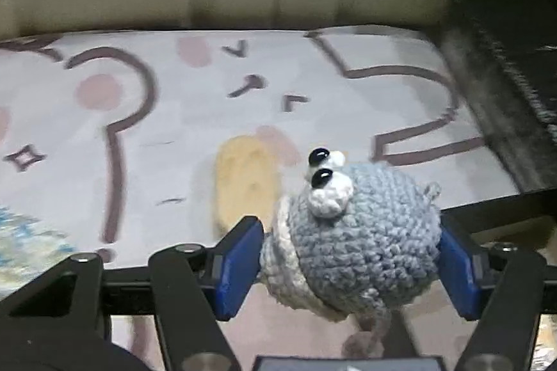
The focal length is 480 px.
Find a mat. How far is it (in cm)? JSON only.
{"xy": [144, 110], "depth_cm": 39.3}
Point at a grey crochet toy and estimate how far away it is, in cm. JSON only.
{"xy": [360, 241], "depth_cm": 12.5}
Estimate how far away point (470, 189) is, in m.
0.420
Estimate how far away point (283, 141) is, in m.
0.408
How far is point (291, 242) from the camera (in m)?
0.132
